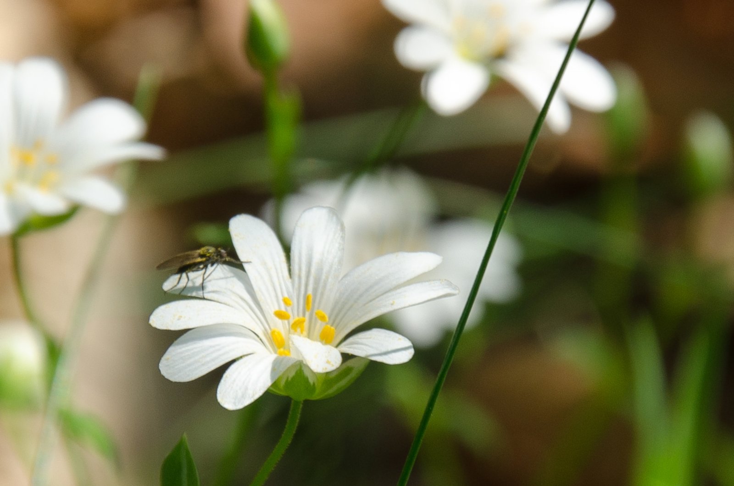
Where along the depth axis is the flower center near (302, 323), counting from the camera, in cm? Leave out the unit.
9
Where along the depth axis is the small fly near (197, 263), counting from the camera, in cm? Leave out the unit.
9
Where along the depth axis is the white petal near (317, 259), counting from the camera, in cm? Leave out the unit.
9
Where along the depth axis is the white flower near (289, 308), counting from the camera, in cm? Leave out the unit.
9
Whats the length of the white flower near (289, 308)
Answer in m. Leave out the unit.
0.02
